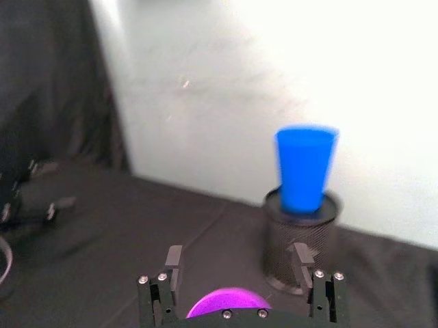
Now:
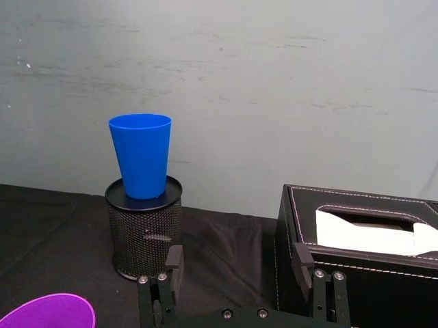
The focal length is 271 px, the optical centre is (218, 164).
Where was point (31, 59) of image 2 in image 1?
[191, 77]
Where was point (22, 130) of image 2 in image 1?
[178, 137]
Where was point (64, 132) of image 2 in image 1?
[209, 140]
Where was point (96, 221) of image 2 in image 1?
[242, 224]
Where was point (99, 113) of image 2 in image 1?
[240, 122]
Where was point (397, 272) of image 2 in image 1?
out of view
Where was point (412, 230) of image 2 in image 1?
out of view
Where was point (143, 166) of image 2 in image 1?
[302, 180]
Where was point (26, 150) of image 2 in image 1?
[179, 154]
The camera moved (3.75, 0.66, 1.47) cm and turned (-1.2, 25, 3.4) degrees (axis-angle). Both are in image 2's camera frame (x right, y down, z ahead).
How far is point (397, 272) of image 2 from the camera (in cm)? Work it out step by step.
In image 1: out of view, so can't triangulate
Estimated depth ≈ 22.2 cm
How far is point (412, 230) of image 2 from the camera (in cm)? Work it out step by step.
In image 1: out of view, so can't triangulate
Estimated depth ≈ 27.0 cm
